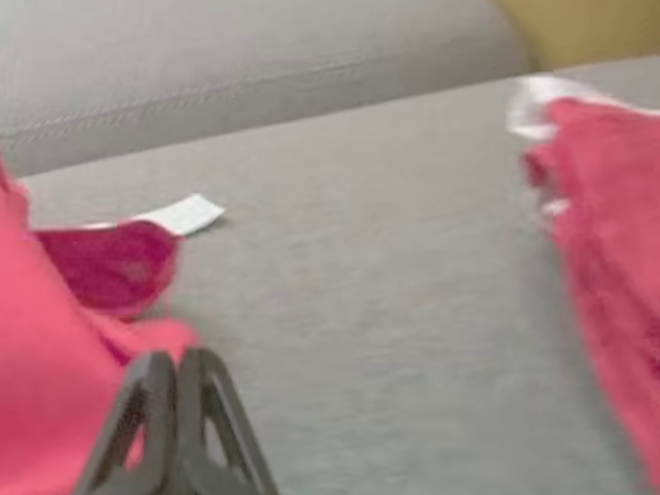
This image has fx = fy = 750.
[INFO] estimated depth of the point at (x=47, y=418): 4.7 in.
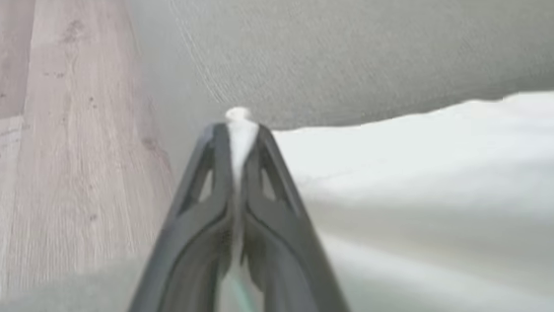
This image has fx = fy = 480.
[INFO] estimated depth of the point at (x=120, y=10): 53.6 in.
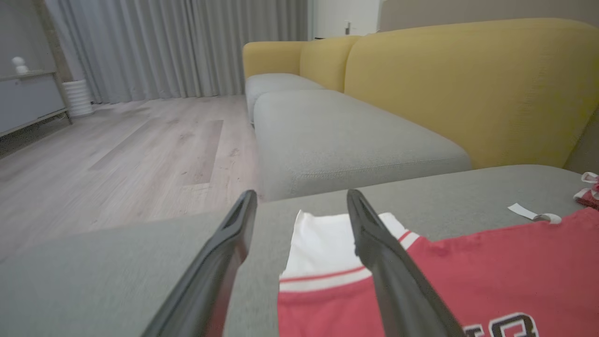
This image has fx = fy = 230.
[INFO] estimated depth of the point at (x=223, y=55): 121.3 in.
